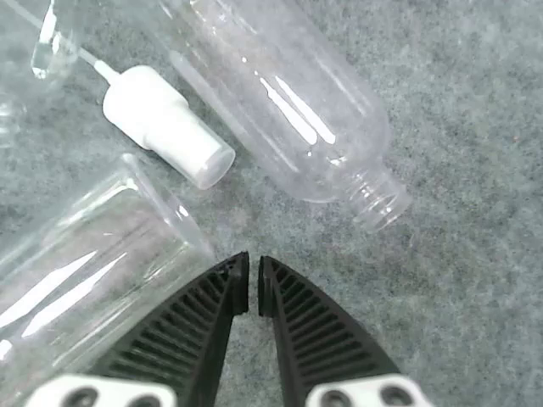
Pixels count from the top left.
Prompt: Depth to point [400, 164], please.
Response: 5.6 inches.

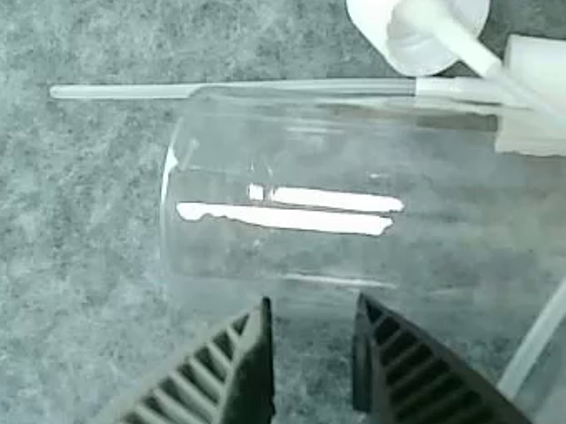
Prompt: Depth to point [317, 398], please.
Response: 5.5 inches.

